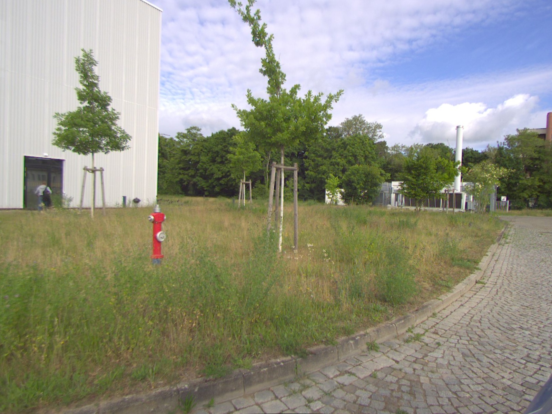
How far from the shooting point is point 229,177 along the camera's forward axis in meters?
73.4

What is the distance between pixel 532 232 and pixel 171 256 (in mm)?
17471

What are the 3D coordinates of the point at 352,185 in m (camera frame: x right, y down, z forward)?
(9.17, -2.52, 40.54)

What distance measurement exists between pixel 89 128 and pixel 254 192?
195 feet

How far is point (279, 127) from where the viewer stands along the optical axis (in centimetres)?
787

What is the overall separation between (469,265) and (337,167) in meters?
52.5

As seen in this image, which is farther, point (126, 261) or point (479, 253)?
point (479, 253)

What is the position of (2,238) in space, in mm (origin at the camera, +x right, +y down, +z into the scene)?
(-6231, 699, 8099)

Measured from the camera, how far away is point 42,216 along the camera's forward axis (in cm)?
1115

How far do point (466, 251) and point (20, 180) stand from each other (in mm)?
21943

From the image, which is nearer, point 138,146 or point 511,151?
point 138,146

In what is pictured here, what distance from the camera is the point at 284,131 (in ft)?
23.9

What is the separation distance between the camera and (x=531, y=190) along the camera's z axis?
185 feet

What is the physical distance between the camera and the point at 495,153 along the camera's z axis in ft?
201

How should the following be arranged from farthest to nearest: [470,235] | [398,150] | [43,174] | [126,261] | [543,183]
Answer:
[398,150], [543,183], [43,174], [470,235], [126,261]

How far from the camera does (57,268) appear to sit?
5915 millimetres

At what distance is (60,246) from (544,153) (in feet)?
242

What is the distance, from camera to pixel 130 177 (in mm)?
24453

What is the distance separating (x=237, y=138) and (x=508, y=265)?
7.13 metres

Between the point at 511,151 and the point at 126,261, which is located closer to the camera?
the point at 126,261

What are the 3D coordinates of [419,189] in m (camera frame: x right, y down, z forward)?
(8.98, -1.03, 21.08)

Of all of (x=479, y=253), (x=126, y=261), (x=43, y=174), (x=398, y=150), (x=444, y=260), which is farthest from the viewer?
(x=398, y=150)

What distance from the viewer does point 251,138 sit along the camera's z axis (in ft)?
26.7
